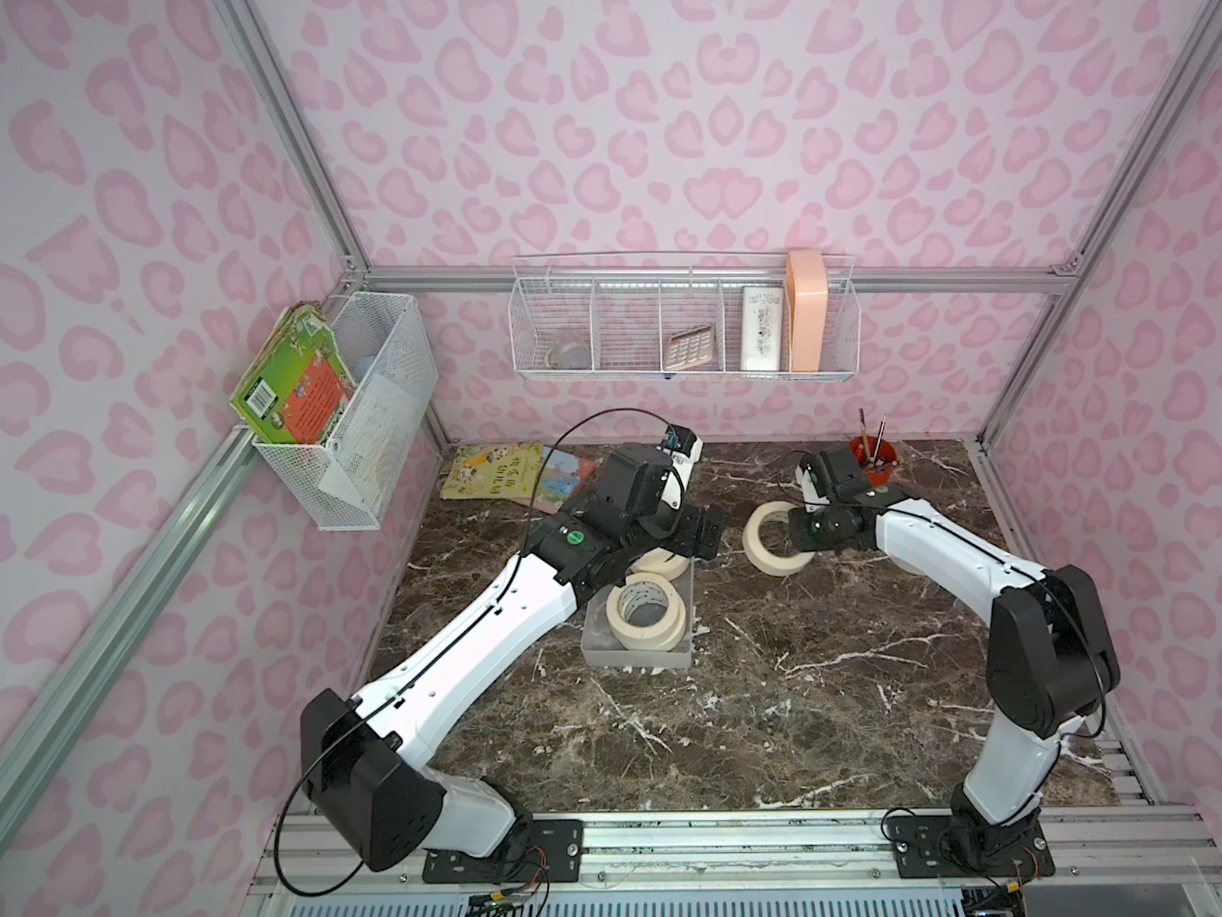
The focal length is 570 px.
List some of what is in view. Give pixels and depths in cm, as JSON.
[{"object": "aluminium corner frame post", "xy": [985, 448], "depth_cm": 125.8}, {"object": "white paper booklet", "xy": [362, 478], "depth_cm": 74.6}, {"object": "yellow green children's book", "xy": [483, 471], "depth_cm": 118.2}, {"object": "white mesh side basket", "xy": [352, 480], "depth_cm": 74.1}, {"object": "clear round container", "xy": [567, 356], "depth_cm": 95.3}, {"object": "white card box", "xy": [761, 306], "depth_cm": 93.7}]
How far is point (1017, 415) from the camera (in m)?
1.19
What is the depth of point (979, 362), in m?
1.14
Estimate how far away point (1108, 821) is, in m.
0.78
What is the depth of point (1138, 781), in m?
0.82
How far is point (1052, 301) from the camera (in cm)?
100.7
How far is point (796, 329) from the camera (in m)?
0.87
